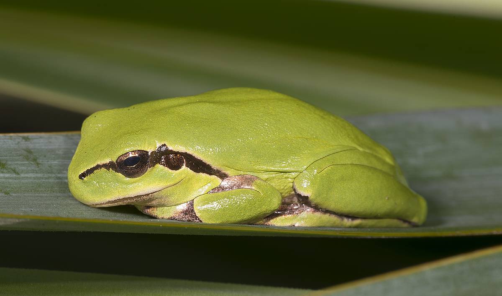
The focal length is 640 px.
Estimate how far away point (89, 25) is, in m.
0.09
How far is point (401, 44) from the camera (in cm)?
8.7
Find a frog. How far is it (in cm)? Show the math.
Position in the image: (241, 163)
Edge pixels: (78, 148), (424, 201)
Span in the image = √((424 - 78)² + (201 - 148)²) = 350 px
Physical span ≈ 4.0 cm
Depth = focal length × physical span / span in the image = 640 × 4.0 / 350 = 7.3 cm
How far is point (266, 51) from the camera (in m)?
0.09
